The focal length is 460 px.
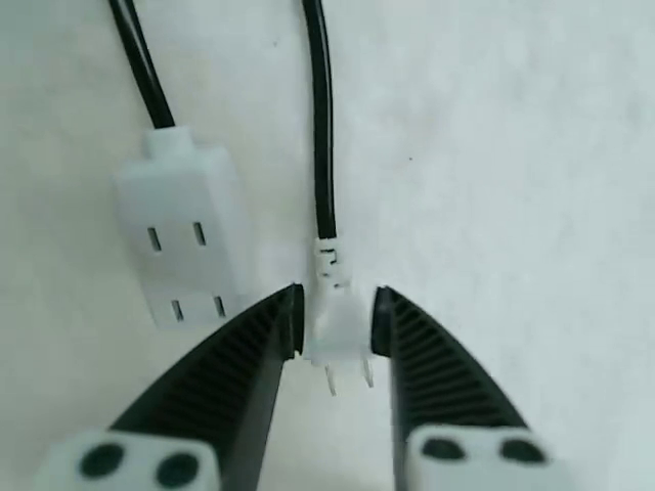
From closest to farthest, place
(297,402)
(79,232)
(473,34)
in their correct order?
1. (473,34)
2. (79,232)
3. (297,402)

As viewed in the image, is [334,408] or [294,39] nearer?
[294,39]

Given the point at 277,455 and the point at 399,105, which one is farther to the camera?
the point at 277,455

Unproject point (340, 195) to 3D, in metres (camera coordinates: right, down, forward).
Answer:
(0.001, -0.015, 0.134)

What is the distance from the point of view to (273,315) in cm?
12.2

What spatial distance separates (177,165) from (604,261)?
0.13 meters

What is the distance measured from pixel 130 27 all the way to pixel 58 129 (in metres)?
0.04

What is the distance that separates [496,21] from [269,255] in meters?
0.09

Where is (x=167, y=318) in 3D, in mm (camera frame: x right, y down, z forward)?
(-54, 23, 146)

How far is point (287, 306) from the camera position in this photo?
126mm

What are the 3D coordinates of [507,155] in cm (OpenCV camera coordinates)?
(4.7, -2.5, 12.8)

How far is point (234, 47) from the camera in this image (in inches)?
4.62

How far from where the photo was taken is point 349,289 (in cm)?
14.3

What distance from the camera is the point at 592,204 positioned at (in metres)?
0.13

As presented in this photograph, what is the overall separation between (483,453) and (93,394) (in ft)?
0.49

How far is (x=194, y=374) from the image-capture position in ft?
0.32

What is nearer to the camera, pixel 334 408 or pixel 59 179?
pixel 59 179

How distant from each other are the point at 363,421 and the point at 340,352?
1.65 inches

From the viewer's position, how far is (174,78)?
0.12 meters

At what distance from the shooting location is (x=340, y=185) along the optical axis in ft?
0.43

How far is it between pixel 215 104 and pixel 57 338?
100 mm

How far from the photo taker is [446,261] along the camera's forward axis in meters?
0.14

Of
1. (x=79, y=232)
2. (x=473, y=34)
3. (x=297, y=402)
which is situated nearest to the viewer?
(x=473, y=34)
